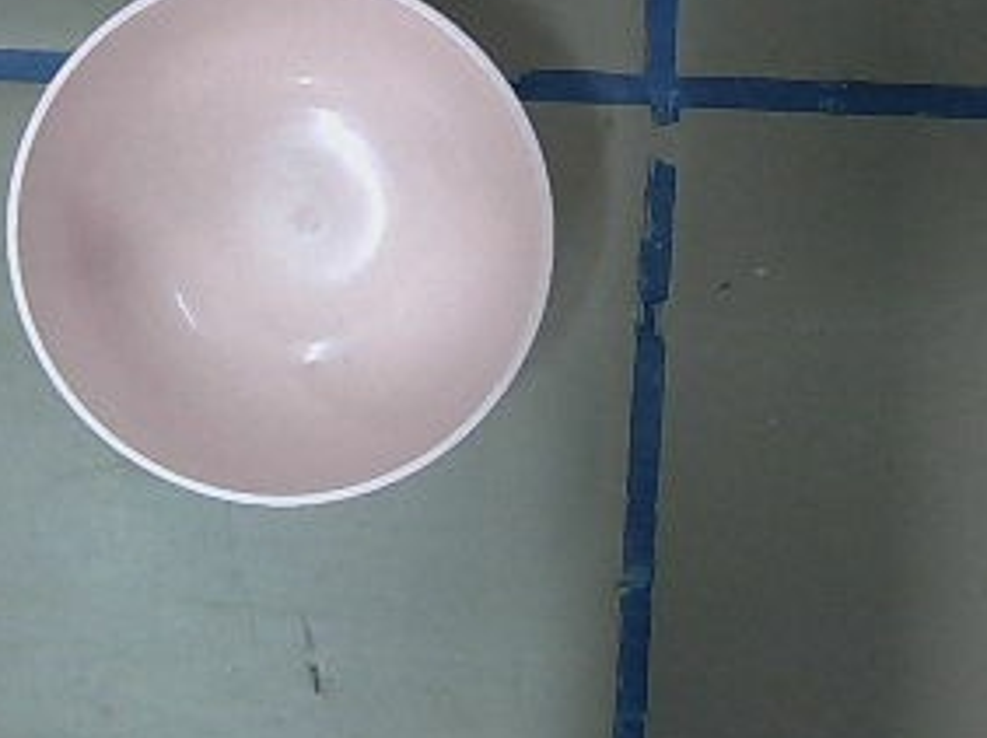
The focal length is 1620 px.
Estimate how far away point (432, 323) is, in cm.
48.9
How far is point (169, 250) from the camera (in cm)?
49.8
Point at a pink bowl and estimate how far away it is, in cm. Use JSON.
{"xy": [281, 197], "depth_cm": 50.3}
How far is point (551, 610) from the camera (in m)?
0.521
